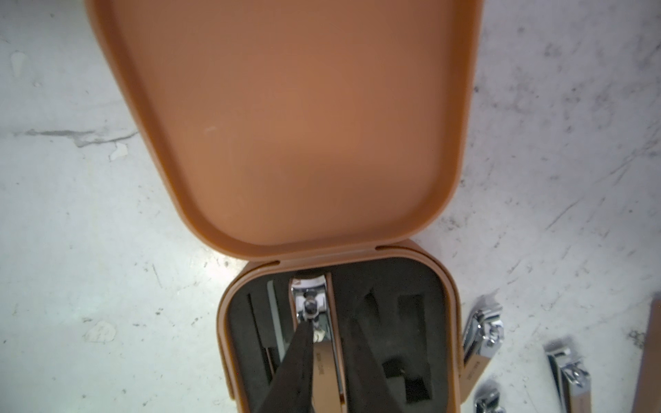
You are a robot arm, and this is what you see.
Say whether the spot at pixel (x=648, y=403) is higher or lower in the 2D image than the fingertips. lower
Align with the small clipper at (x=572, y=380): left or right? right
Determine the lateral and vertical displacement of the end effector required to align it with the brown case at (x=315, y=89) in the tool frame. 0.5 cm left; 8.4 cm up
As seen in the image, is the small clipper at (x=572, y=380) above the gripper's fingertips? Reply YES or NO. NO
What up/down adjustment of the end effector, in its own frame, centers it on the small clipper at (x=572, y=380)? 4.3 cm down
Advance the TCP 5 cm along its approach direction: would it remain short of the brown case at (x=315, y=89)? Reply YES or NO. NO
